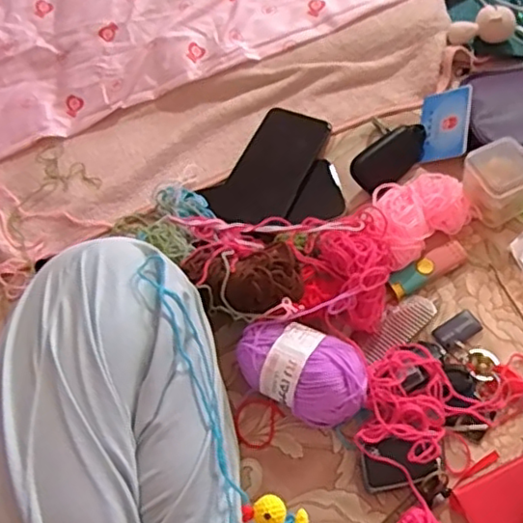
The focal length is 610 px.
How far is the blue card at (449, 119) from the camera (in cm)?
64.1
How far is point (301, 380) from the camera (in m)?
0.492
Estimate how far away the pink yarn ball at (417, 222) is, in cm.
58.6
